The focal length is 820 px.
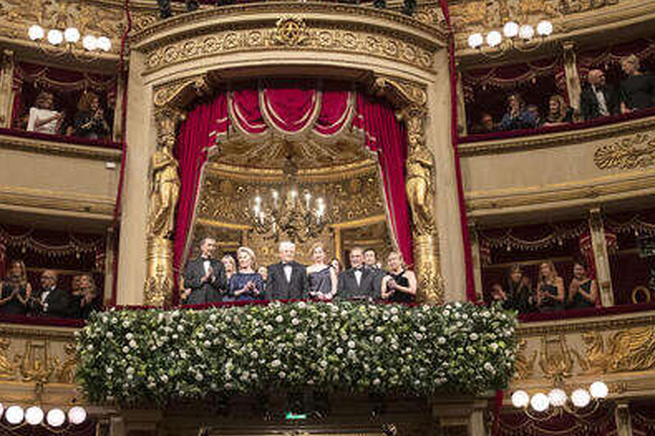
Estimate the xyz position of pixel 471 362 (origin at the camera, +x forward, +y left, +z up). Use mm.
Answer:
(12137, -2145, -2151)

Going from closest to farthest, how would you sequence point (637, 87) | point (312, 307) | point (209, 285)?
1. point (312, 307)
2. point (209, 285)
3. point (637, 87)

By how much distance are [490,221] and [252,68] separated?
18.5 feet

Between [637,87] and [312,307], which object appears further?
[637,87]

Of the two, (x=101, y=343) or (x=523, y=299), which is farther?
(x=523, y=299)

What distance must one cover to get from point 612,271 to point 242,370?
30.1 ft

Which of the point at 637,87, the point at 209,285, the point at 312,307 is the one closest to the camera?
the point at 312,307

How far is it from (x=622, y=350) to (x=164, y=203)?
859 centimetres

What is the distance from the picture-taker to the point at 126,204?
49.8 ft

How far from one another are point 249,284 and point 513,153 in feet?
20.6

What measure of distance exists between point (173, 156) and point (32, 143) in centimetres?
311

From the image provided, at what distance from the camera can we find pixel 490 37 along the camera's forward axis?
51.9 ft

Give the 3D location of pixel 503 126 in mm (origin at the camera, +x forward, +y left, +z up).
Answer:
(17475, -3671, 1891)

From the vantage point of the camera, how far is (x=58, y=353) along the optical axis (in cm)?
1461

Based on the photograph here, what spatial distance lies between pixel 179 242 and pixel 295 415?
420 centimetres

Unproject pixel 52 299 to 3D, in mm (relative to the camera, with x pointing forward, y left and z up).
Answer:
(15397, 5264, -1551)

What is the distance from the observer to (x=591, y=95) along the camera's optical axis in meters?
17.2

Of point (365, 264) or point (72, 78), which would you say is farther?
point (72, 78)

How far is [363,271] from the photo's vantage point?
1431 cm

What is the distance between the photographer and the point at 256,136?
15.4m

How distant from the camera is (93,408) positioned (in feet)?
46.3

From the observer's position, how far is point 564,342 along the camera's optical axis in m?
14.8

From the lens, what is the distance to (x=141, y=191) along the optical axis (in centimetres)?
1524
